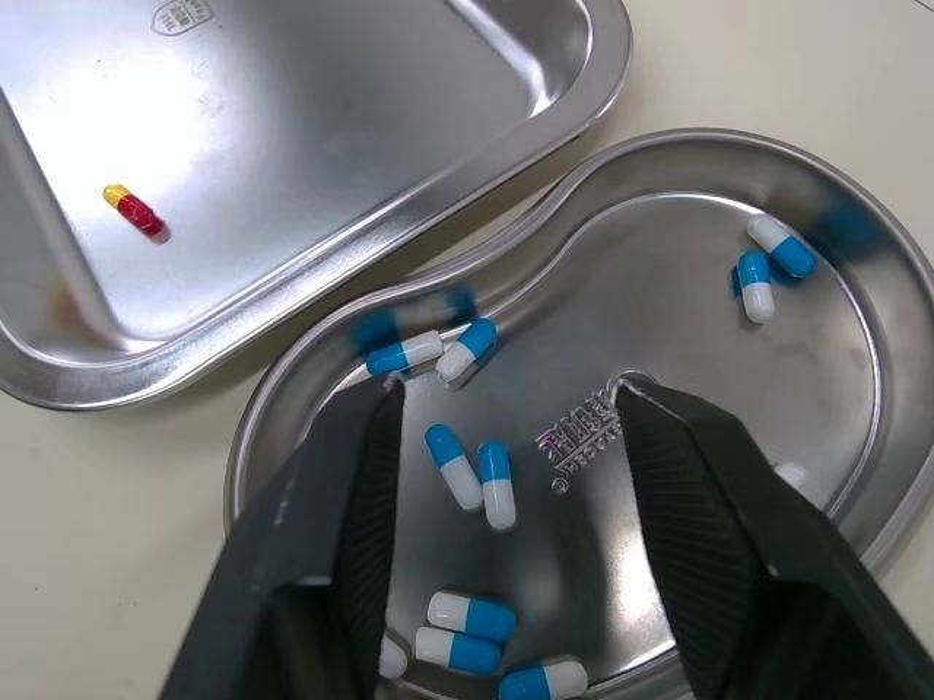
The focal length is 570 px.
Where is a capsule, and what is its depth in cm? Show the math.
Position in the image: (133, 209)
Edge pixels: (107, 187), (159, 231)
Apparent size = sqrt((159 - 107)^2 + (231 - 187)^2) = 68 px
Real size ≈ 2.2 cm
Depth = focal length * real size / apparent size = 570 * 2.2 / 68 = 18.4 cm
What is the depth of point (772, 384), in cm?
15.0
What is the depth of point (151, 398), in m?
0.139
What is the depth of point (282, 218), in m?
0.184
